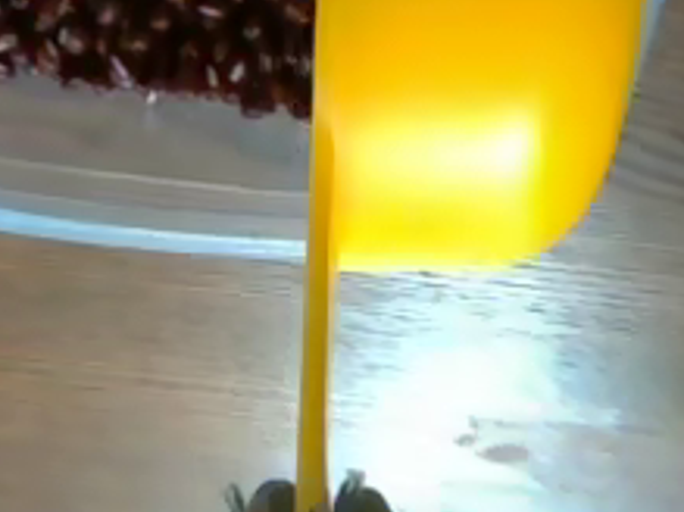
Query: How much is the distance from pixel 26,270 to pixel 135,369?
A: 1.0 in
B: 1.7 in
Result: B: 1.7 in
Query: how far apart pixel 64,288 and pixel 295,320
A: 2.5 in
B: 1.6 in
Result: A: 2.5 in
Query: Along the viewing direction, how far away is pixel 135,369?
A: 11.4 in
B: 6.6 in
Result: A: 11.4 in
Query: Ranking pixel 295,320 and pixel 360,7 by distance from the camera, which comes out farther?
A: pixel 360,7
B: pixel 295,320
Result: B: pixel 295,320
